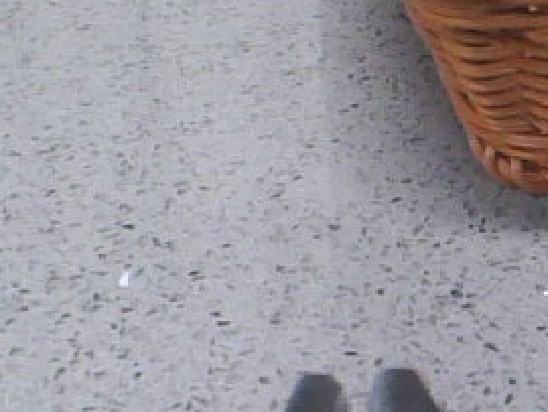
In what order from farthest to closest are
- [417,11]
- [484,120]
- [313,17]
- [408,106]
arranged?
[313,17] → [408,106] → [484,120] → [417,11]

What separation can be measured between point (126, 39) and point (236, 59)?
37 millimetres

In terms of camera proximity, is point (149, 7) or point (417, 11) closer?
point (417, 11)

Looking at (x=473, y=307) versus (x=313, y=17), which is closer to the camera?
(x=473, y=307)

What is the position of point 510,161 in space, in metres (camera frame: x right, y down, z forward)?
(0.055, -0.010, 0.229)

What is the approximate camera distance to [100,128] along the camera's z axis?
26.7cm

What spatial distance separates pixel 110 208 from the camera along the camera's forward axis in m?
0.238

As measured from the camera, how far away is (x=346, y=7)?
1.072 feet

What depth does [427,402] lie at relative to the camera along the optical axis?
0.335 ft

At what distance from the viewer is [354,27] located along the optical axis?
1.030 ft

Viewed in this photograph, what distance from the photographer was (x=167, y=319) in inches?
8.04

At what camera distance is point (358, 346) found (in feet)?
0.641

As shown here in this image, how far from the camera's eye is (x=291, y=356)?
19.4cm

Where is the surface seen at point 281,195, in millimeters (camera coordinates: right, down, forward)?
(2, -2, 238)

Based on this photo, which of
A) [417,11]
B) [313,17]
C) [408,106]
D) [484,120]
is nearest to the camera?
[417,11]

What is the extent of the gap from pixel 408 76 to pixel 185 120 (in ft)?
0.217

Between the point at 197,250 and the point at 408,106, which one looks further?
the point at 408,106

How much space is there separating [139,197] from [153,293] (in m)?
0.036

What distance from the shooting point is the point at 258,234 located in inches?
8.91

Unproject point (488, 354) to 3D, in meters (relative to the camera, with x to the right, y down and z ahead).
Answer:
(0.042, 0.029, 0.191)

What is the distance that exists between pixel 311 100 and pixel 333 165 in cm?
3.4

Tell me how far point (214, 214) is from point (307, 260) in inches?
1.11

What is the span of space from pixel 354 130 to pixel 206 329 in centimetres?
8.3
